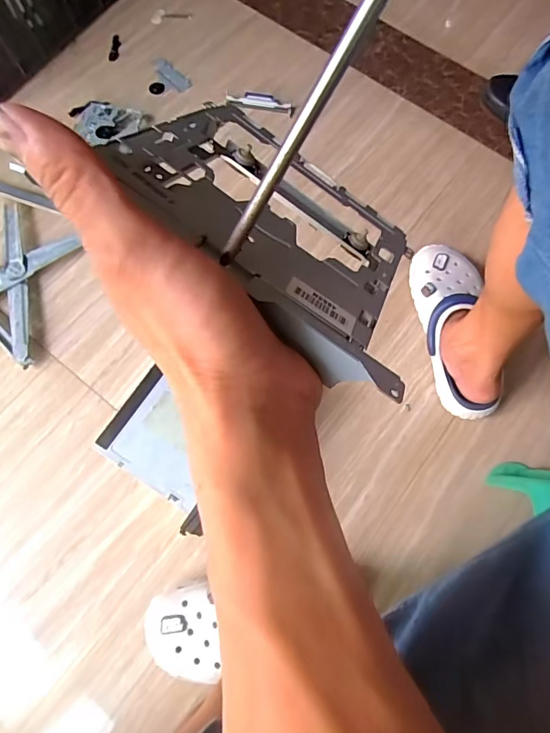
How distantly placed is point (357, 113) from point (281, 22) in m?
0.274

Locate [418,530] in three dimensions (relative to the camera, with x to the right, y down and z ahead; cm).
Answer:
(21.3, 23.7, 64.5)

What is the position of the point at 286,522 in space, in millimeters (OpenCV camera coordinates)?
(5, 52, 152)

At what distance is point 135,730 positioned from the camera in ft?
2.054

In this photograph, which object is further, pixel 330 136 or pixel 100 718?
pixel 330 136

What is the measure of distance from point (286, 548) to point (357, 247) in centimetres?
19.2

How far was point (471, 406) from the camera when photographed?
650 millimetres

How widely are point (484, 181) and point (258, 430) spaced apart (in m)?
0.840

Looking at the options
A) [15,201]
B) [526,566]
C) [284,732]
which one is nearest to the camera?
[284,732]

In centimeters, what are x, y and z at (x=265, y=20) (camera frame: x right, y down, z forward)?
(-1.6, -74.1, 93.0)

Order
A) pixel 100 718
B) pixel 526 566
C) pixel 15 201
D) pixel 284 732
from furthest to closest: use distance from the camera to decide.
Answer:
pixel 15 201 > pixel 100 718 > pixel 526 566 > pixel 284 732

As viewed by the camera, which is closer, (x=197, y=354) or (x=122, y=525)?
(x=197, y=354)

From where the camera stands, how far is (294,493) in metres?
0.158

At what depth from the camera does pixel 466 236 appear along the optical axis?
2.542 ft

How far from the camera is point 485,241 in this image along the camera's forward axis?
0.766 m

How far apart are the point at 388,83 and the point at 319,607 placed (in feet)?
3.275

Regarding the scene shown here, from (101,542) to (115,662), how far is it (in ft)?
0.506

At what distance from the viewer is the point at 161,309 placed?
0.500ft

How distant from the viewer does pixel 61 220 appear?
80.5cm

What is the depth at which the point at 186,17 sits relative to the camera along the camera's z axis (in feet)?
3.105

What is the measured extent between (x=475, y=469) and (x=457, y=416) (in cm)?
8.3

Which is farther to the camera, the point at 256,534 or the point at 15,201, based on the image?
the point at 15,201

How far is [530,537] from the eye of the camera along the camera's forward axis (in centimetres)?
27.7
